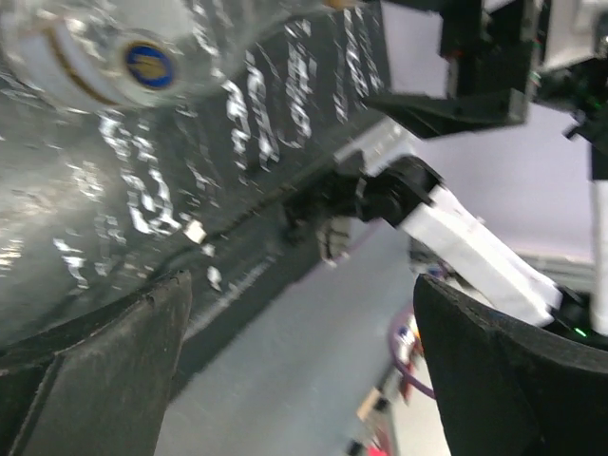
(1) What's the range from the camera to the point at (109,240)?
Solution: About 0.344m from the camera.
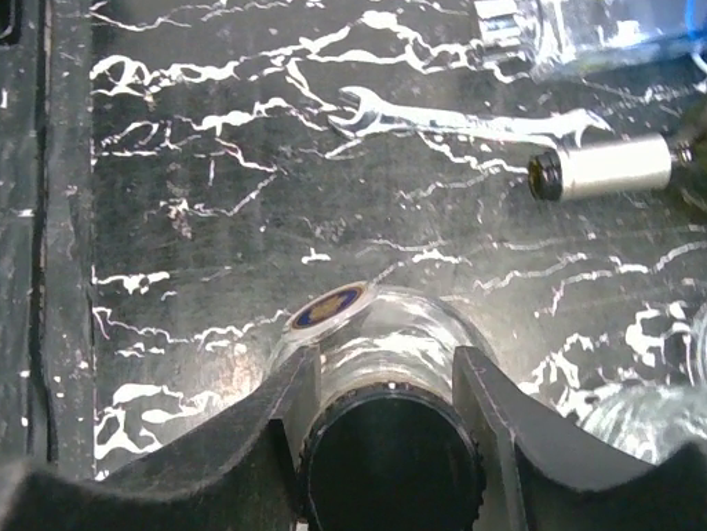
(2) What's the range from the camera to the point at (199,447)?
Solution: About 0.084m from the camera.
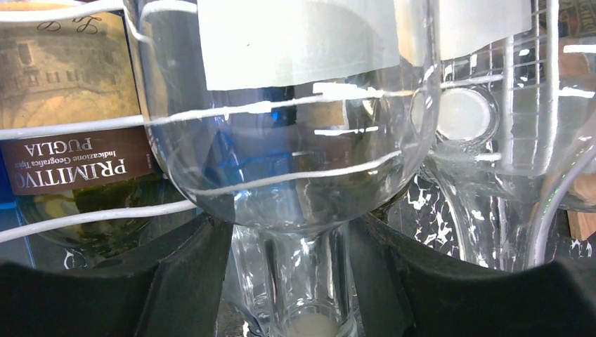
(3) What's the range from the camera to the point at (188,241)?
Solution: About 0.093m from the camera.
